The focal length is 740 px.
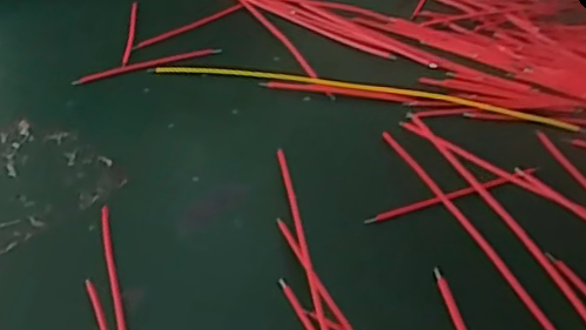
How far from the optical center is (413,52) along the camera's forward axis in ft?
0.792

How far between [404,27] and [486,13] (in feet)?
0.095

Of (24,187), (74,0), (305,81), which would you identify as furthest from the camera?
(74,0)

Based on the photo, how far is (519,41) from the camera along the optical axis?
0.786 feet

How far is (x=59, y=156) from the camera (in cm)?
20.2

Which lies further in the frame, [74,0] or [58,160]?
[74,0]

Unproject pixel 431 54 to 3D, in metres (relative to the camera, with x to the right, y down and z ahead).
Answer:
(0.044, -0.035, 0.238)

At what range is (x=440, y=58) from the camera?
23.6 centimetres

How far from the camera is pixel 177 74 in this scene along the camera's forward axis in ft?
0.771

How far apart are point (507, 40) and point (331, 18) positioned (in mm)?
59

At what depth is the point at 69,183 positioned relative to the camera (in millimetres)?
192

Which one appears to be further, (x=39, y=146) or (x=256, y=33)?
(x=256, y=33)

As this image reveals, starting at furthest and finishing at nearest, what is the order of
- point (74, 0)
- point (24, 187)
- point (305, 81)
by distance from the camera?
point (74, 0)
point (305, 81)
point (24, 187)

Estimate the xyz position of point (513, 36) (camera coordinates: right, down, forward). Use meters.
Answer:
(0.072, -0.042, 0.242)

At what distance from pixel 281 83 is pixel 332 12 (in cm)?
4.6

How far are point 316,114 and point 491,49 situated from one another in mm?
62

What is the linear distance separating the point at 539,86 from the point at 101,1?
17.8 centimetres

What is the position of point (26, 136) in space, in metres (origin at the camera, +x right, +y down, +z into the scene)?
(-0.076, -0.008, 0.209)

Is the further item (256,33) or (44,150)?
(256,33)

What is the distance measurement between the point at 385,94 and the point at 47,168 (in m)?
0.099

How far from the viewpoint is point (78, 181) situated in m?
0.193

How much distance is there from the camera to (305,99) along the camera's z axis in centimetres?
22.4

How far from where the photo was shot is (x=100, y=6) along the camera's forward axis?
11.97 inches
